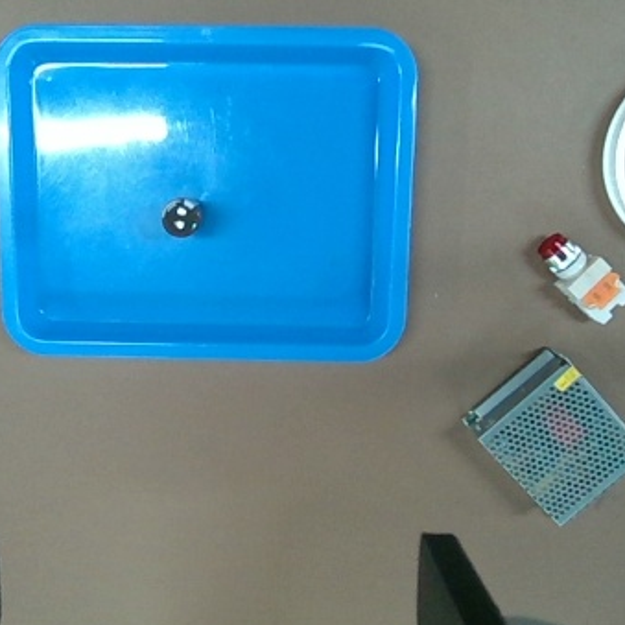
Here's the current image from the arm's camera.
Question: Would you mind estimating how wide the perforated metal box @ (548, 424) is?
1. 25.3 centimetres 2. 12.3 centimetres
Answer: 2

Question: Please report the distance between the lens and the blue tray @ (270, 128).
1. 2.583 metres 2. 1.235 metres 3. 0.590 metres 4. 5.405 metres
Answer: 3

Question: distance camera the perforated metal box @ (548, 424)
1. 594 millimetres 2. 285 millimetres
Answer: 1

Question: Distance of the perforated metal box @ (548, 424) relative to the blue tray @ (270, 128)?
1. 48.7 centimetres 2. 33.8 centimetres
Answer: 2

